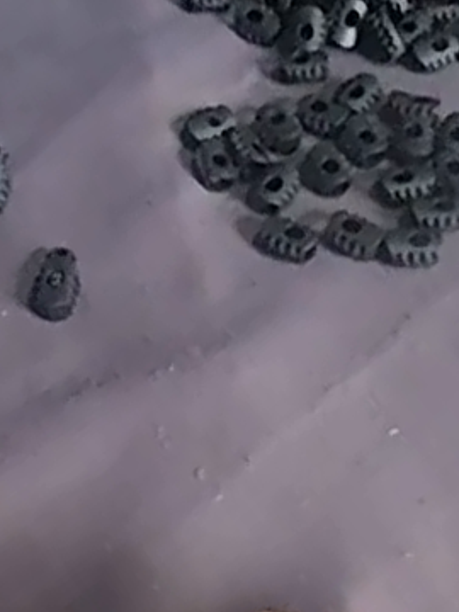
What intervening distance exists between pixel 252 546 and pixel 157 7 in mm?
262

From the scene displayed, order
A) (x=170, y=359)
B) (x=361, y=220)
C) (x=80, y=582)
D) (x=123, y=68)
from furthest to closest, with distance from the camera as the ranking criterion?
(x=123, y=68)
(x=361, y=220)
(x=170, y=359)
(x=80, y=582)

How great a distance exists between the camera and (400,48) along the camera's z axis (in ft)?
1.548

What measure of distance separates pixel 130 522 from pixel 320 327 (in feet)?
0.322

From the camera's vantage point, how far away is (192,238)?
0.411m

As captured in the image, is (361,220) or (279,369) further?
(361,220)

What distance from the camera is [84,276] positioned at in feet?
1.324

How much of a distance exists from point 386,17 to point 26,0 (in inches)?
6.39

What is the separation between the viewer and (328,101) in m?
0.454

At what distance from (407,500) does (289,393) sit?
0.052m

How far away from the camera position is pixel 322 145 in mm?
441

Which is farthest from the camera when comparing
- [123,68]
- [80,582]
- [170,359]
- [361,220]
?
[123,68]

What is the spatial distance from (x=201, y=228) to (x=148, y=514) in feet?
0.391

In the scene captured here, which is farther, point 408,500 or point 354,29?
point 354,29

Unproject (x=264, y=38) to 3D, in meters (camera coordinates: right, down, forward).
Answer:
(0.016, -0.121, 0.483)

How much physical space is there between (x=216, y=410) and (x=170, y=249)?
7.3 cm

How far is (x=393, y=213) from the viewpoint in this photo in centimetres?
42.1

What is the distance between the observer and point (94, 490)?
0.349 m

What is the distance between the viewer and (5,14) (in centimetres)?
47.6

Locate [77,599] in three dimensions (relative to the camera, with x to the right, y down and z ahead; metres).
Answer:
(-0.046, 0.088, 0.334)

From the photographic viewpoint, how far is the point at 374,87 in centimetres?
45.8

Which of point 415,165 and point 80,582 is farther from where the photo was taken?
point 415,165

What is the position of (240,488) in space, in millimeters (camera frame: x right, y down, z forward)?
(4, 57, 349)
